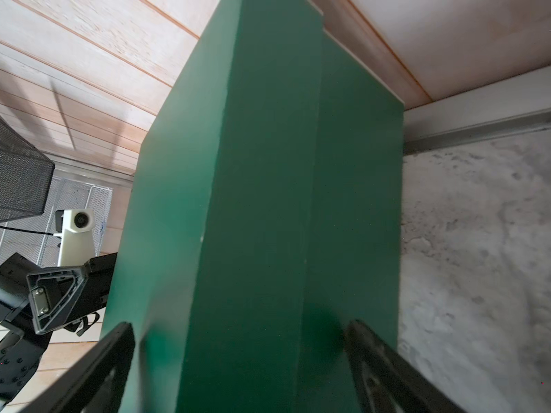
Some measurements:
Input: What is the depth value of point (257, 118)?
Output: 7.7 centimetres
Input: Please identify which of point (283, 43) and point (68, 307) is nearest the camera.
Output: point (283, 43)
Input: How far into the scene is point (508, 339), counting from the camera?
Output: 10.8 centimetres
